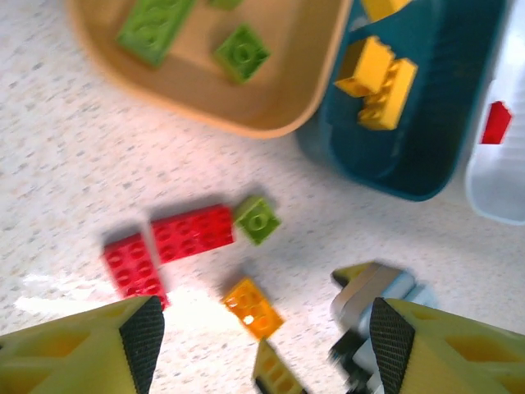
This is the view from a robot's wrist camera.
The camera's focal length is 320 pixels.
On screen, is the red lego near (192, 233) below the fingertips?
no
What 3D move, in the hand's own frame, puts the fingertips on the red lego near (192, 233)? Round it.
left 6 centimetres, then down 7 centimetres, then forward 14 centimetres
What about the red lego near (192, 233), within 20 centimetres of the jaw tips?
yes
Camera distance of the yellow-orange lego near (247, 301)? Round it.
28 centimetres
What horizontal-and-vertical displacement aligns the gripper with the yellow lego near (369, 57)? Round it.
right 9 centimetres, then up 5 centimetres
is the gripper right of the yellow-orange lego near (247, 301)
yes
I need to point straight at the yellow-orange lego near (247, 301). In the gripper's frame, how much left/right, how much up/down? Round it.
left 2 centimetres, then down 14 centimetres
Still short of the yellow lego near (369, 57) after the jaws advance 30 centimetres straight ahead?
no
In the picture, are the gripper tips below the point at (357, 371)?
no
